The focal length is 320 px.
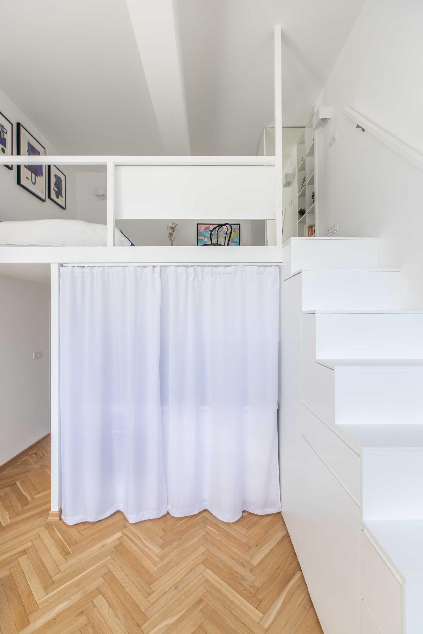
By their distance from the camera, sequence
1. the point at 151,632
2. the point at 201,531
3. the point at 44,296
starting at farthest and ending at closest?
the point at 44,296 → the point at 201,531 → the point at 151,632

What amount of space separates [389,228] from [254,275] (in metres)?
0.77

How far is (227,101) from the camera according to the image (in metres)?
2.82

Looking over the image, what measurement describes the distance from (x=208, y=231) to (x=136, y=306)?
2.65 meters

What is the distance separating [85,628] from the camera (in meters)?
1.27

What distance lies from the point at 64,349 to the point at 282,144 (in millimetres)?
3049

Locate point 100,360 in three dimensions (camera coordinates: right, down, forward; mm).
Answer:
(-673, 264, 1938)

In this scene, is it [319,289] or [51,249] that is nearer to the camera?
[319,289]

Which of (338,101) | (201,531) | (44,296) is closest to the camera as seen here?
(201,531)

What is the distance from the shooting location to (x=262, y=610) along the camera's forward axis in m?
1.33

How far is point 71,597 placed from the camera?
1399mm

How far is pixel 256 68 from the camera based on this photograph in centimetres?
243

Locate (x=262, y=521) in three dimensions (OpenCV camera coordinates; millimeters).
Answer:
(306, 1221, 1904)

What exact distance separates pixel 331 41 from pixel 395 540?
113 inches

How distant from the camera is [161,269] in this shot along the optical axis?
1.97m

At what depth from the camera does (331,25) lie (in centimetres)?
208

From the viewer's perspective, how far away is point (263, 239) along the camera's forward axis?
3.84 m

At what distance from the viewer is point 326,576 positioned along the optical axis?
1.13m

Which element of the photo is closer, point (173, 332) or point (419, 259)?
point (419, 259)

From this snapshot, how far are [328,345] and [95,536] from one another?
1.67m

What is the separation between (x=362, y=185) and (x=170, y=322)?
1.50m

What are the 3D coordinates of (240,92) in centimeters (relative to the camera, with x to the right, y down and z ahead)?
(25, -190, 270)

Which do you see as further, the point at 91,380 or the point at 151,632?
the point at 91,380
